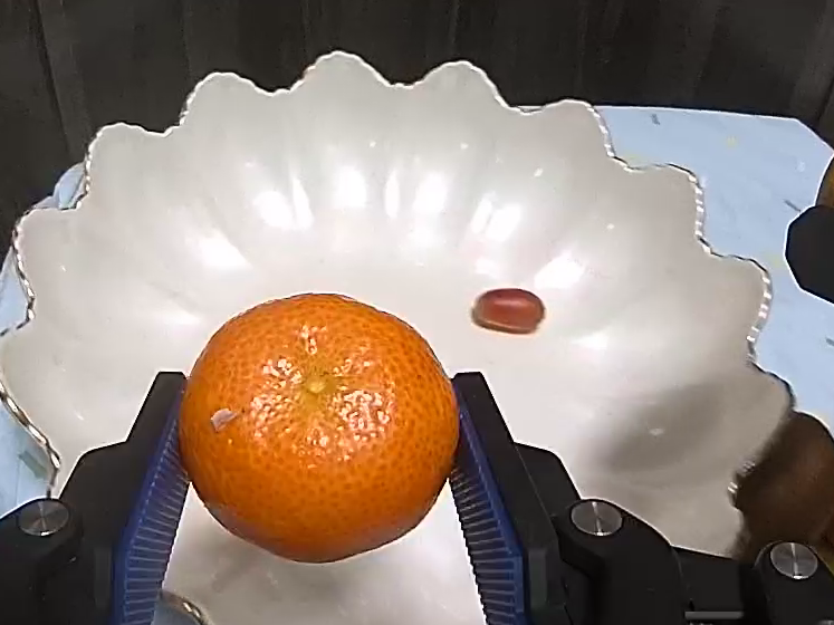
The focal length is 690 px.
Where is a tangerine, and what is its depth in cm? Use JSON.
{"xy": [318, 424], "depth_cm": 9.2}
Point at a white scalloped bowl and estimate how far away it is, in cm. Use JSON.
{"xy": [606, 227], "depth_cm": 30.4}
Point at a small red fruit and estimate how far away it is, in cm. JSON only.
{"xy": [508, 310], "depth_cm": 28.3}
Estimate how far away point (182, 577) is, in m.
0.172
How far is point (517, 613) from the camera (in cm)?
6.6
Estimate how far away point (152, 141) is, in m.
0.299
